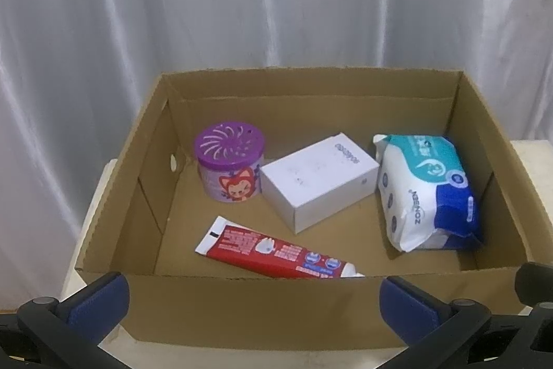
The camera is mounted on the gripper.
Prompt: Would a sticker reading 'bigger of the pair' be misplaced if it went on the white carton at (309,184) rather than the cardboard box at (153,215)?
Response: yes

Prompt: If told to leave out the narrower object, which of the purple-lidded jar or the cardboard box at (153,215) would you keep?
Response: the cardboard box

